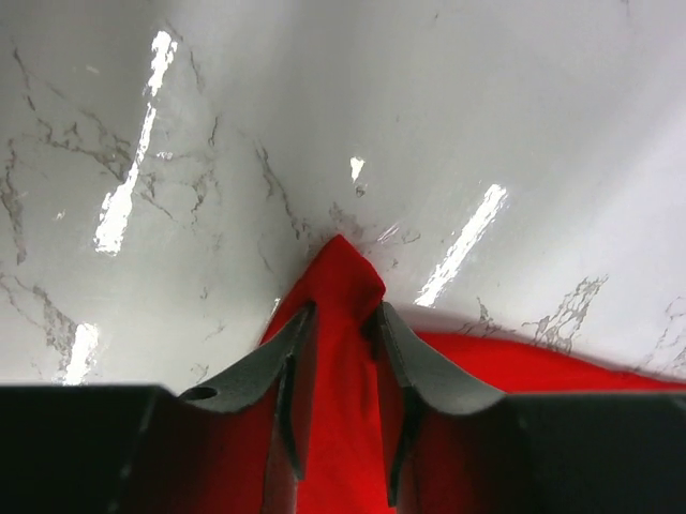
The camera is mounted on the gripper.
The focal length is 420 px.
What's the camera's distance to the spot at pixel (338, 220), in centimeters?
Looks like 13.6 centimeters.
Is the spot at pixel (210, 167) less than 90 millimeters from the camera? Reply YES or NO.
NO
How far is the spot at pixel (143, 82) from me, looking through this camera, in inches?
The spot at pixel (143, 82) sits about 4.1 inches away.
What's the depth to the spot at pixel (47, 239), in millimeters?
Depth: 121 millimeters.
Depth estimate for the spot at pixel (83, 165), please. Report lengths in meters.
The spot at pixel (83, 165) sits about 0.113 meters away.
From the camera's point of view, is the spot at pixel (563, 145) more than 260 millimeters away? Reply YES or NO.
NO
